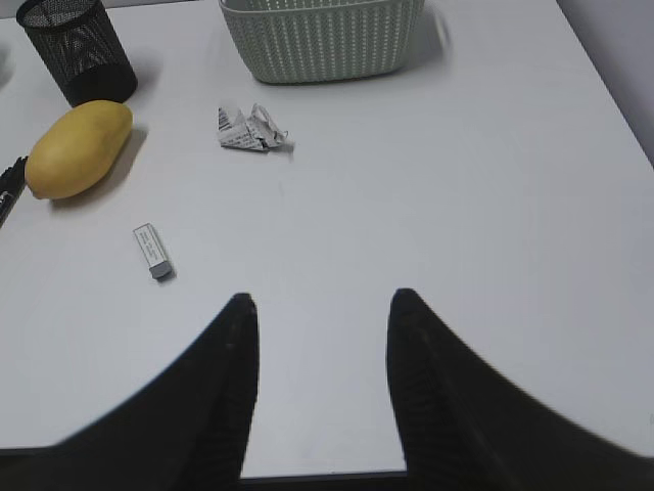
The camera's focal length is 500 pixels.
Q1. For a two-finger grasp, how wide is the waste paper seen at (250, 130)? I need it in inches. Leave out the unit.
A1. 1.7

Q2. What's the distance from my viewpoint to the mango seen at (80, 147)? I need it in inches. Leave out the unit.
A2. 16.5

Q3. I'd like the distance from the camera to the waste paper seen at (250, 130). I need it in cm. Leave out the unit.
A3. 47.3

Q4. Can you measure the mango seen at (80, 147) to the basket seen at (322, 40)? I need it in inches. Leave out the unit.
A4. 9.1

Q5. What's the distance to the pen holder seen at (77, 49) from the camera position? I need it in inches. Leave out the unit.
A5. 18.5

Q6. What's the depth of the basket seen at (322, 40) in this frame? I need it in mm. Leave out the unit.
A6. 465

